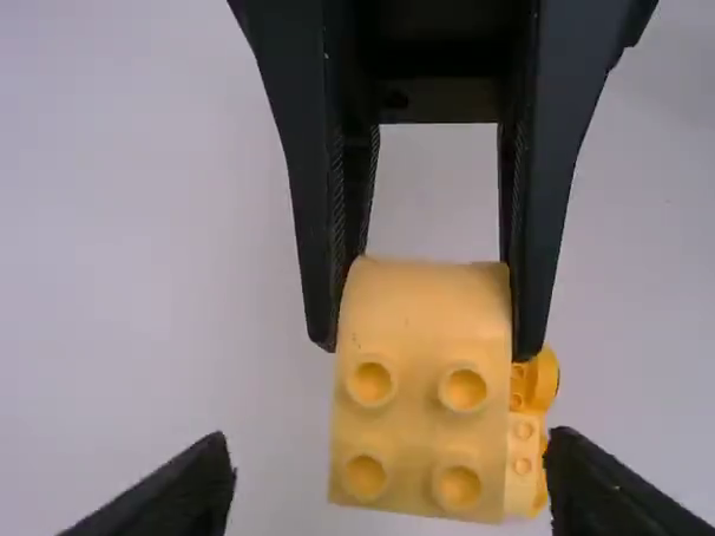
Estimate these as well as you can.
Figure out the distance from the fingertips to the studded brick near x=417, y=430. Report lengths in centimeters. about 1.8 cm
